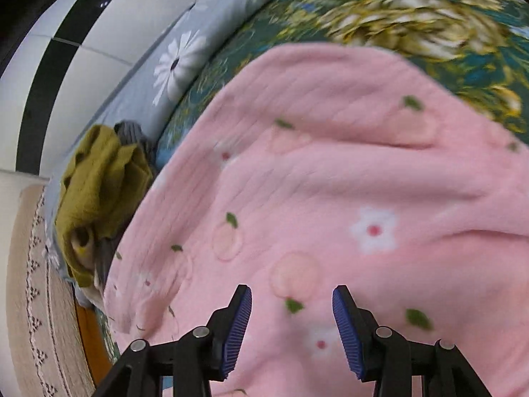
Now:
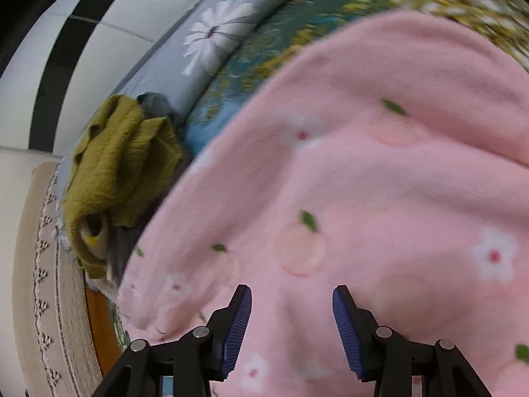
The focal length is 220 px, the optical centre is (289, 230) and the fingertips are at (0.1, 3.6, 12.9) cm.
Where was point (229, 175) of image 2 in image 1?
[178, 190]
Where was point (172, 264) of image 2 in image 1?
[142, 263]
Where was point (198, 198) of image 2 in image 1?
[158, 209]
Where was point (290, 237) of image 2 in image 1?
[220, 233]
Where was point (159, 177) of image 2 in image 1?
[134, 194]
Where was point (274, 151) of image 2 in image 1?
[207, 169]
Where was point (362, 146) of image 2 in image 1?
[263, 158]
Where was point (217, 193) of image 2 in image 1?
[171, 204]
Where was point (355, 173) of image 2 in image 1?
[259, 178]
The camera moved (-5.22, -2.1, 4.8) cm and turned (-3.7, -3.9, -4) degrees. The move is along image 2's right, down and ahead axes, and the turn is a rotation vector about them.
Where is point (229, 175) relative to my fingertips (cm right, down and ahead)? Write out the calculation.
Match in image 1: (178, 190)
Lens distortion: too large to triangulate
Estimated depth ≈ 16.3 cm
Right of the camera ≈ -4.7 cm
Down from the camera ≈ -4.2 cm
Offset = (right, down, depth) − fingertips = (-4.7, -4.2, 16.3) − (0.1, 3.6, 12.9) = (-4.8, -7.8, 3.4) cm
Would the fingertips close on that exact spot? no
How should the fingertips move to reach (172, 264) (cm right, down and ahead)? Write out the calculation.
Match in image 1: (142, 263)
Lens distortion: noticeable, but triangulation still works here
Corrected for the turn = (142, 263) rotated by (3.7, 3.9, 4) degrees = (162, 238)
Disparity in y = 238 − 264 = -26 px
Pixels from centre = 238 − 230 = 8 px
Depth = (focal length × move down − pixels from centre × move ahead) ÷ disparity = (220 × (-2.1) − 8 × 4.8) ÷ (-26) = (-462 − 38.4) ÷ (-26) = -500.4 ÷ (-26) = 19.2 cm
Right of the camera ≈ -11.5 cm
Down from the camera ≈ 3.3 cm
Offset = (right, down, depth) − fingertips = (-11.5, 3.3, 19.2) − (0.1, 3.6, 12.9) = (-11.6, -0.3, 6.3) cm
Would the fingertips close on that exact spot? no
